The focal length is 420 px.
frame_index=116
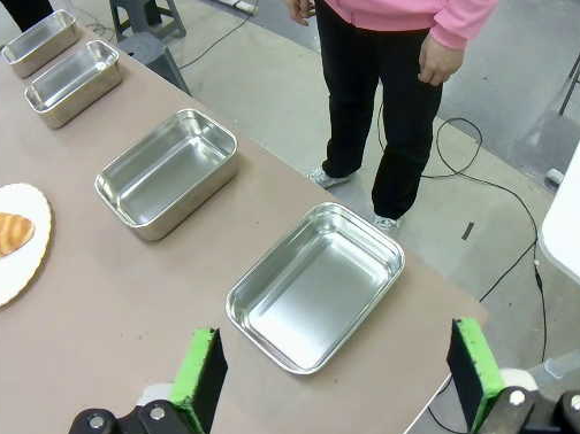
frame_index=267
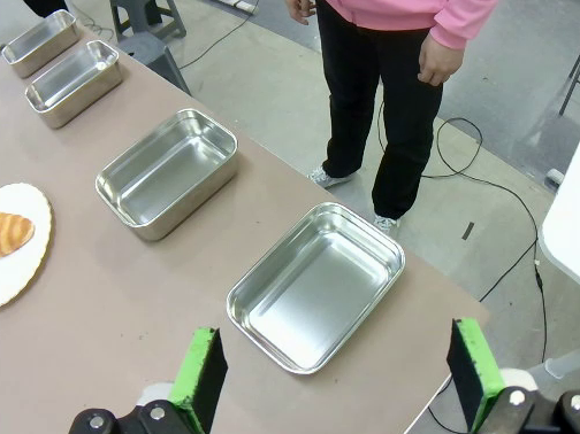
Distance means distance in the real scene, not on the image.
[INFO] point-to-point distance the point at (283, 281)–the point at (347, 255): 85 millimeters
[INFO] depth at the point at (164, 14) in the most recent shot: 2322 millimeters
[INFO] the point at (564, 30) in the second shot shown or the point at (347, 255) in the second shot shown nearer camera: the point at (347, 255) in the second shot shown
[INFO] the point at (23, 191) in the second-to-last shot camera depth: 583 millimeters
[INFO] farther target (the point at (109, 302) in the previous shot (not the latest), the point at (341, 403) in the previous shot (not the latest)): the point at (109, 302) in the previous shot (not the latest)
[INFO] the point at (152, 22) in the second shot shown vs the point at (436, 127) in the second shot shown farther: the point at (152, 22) in the second shot shown
